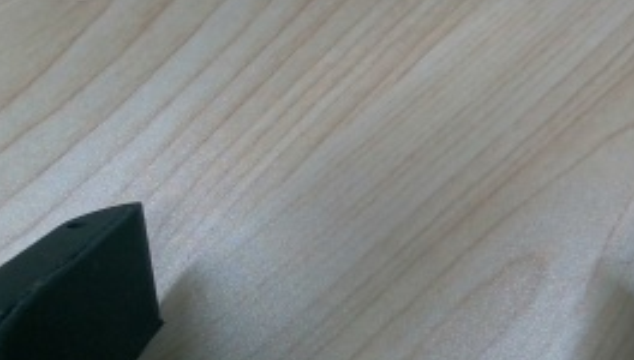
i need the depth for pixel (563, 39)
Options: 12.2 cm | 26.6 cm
12.2 cm
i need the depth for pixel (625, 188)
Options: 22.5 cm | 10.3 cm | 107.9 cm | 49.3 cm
10.3 cm
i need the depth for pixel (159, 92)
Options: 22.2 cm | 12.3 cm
12.3 cm
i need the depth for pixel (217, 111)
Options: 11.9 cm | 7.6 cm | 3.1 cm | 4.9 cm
11.9 cm
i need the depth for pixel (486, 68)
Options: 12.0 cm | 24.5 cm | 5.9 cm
12.0 cm
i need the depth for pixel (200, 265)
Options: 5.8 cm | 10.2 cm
10.2 cm
